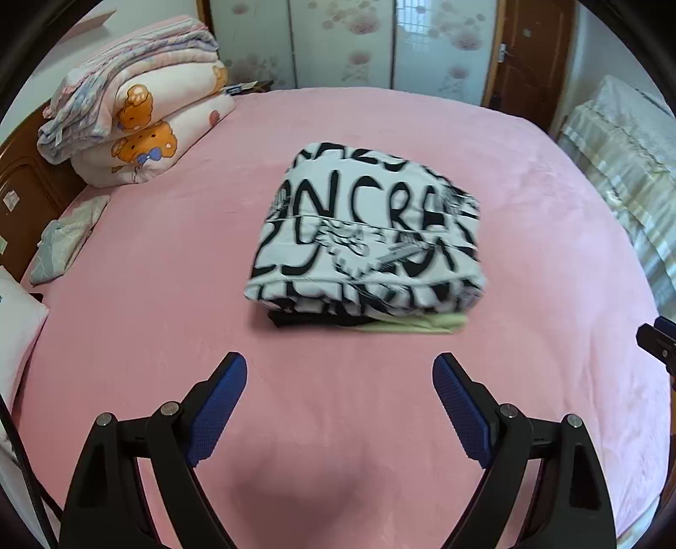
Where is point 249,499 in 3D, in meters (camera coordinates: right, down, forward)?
(-0.113, 0.279, 0.240)

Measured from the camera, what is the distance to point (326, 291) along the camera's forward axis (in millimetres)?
297

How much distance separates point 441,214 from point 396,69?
1618 millimetres

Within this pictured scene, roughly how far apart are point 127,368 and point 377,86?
1949mm

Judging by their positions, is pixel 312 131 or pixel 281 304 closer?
pixel 281 304

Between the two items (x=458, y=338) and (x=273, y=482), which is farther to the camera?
(x=458, y=338)

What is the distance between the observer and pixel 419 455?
0.27 m

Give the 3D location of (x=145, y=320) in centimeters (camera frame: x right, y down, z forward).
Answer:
(-35.3, 6.3, 38.5)

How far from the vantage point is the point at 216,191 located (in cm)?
57.0

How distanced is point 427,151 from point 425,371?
1.981 feet

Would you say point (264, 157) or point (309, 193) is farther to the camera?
point (264, 157)

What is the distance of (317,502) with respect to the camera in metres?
0.24

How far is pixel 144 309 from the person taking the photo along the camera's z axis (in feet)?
1.30

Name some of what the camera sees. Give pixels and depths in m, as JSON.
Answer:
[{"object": "folded garment", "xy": [367, 236], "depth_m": 0.336}, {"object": "bed", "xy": [169, 295], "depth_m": 0.413}]

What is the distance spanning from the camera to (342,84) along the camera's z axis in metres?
1.39

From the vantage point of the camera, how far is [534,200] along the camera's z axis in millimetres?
530

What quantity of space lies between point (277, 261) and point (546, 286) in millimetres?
497

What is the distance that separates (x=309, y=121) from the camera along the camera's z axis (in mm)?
757
